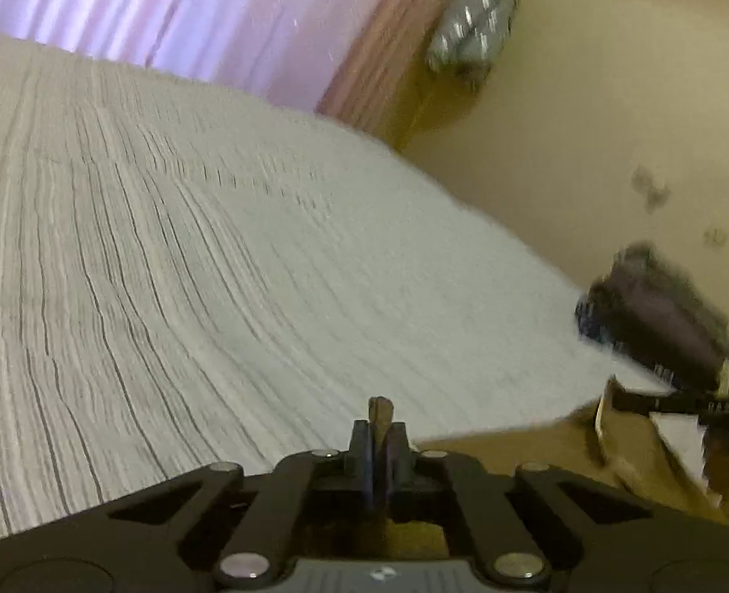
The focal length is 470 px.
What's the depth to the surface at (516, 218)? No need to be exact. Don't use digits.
Two hundred fifteen centimetres
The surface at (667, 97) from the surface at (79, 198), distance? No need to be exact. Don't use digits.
Two hundred twenty-one centimetres
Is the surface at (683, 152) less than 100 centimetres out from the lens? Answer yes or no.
No
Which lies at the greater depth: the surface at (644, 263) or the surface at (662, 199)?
The surface at (662, 199)
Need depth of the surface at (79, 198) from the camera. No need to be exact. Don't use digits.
Thirty-one centimetres
